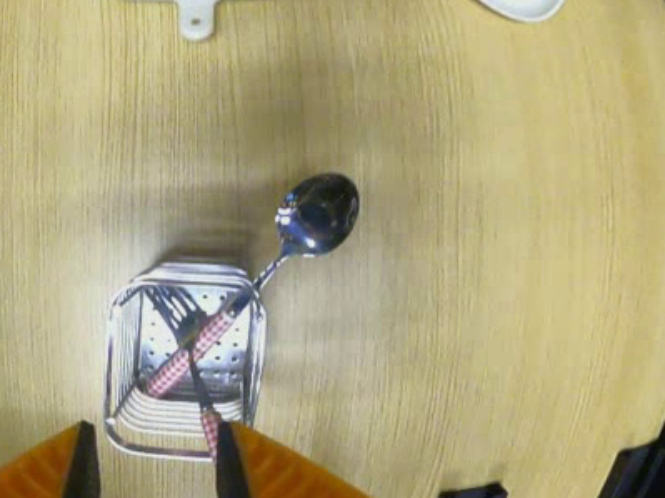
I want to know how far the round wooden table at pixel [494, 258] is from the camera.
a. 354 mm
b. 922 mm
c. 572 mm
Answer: a
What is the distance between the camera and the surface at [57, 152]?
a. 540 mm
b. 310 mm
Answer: b
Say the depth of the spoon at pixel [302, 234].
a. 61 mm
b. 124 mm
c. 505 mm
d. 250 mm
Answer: d
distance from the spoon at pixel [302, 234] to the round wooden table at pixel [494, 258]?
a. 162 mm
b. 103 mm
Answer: a
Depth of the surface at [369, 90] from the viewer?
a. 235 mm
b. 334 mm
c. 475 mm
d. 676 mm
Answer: b
